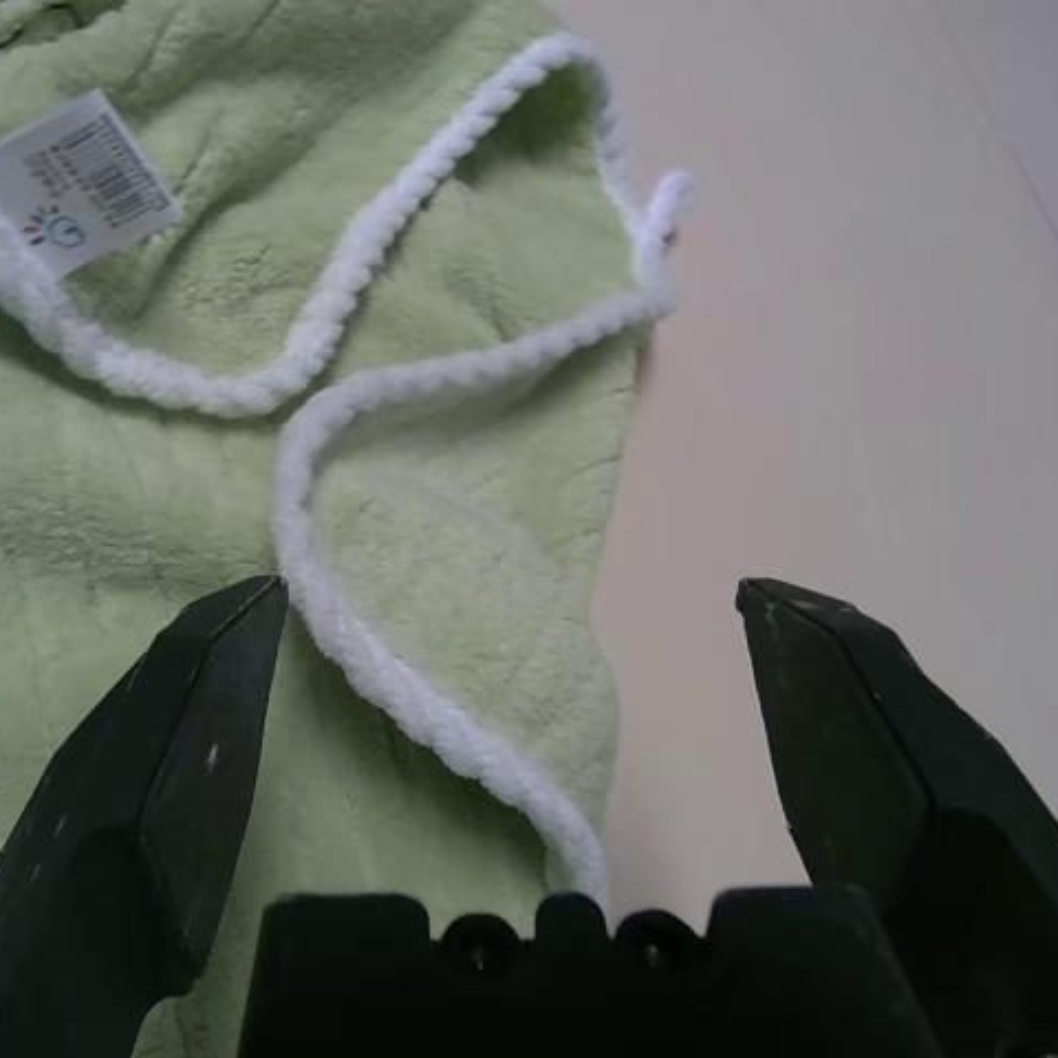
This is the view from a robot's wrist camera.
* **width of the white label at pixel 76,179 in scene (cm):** 2.3
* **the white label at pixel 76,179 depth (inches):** 5.6
